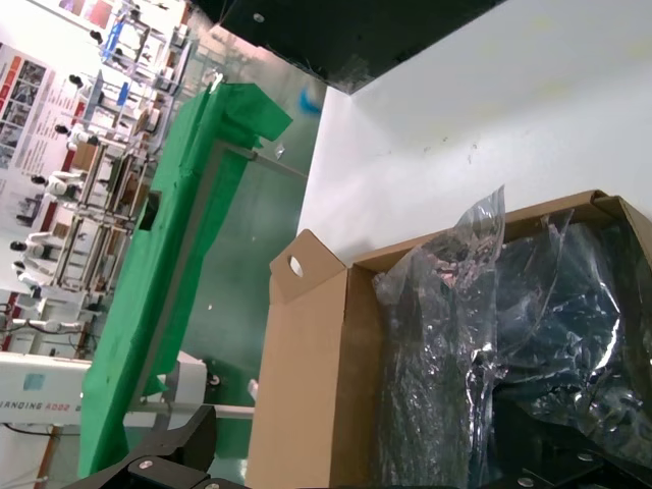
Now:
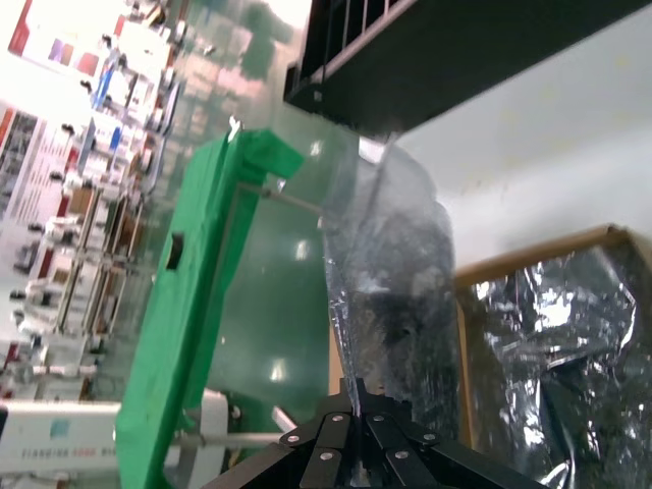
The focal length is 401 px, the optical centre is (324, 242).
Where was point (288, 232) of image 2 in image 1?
[283, 203]
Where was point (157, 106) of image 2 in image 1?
[169, 64]
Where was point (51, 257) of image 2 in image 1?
[54, 210]
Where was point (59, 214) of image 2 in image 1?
[64, 168]
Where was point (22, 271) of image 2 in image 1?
[26, 222]
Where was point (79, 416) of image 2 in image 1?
[55, 371]
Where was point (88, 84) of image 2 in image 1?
[98, 35]
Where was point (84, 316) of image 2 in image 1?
[82, 272]
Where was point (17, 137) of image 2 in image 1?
[25, 85]
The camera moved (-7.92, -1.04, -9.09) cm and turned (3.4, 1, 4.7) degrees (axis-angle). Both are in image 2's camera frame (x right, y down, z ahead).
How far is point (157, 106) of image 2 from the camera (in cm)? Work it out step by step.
Match in image 1: (169, 64)
Lens distortion: small
Corrected for the turn = (169, 64) rotated by (-3.4, -1, -4.7) degrees = (152, 104)
Shift in x = 152 - 157 = -5 px, too small to triangulate
Estimated depth ~ 723.2 cm
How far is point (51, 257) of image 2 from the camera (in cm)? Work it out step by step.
Match in image 1: (54, 210)
Lens distortion: small
Corrected for the turn = (54, 210) rotated by (-3.4, -1, -4.7) degrees = (43, 256)
Shift in x = 43 - 51 = -8 px, too small to triangulate
Estimated depth ~ 652.3 cm
